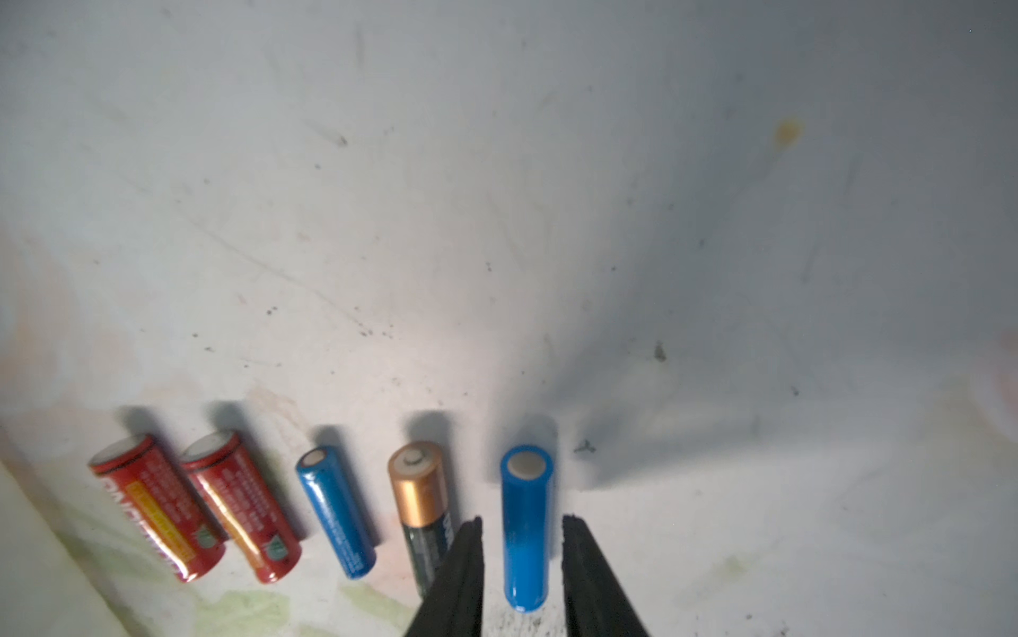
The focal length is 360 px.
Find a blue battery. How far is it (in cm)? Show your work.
Location: (526, 529)
Opposite edges: (503, 529), (549, 529)
Apparent span = 549 - 503 = 46 px
Real span ≈ 1.3 cm
Depth = focal length × real span / apparent span = 360 × 1.3 / 46 = 10.2 cm
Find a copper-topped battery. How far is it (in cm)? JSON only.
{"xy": [420, 496], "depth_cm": 9.4}
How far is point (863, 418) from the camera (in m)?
0.09
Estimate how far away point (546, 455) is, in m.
0.10
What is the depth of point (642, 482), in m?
0.10
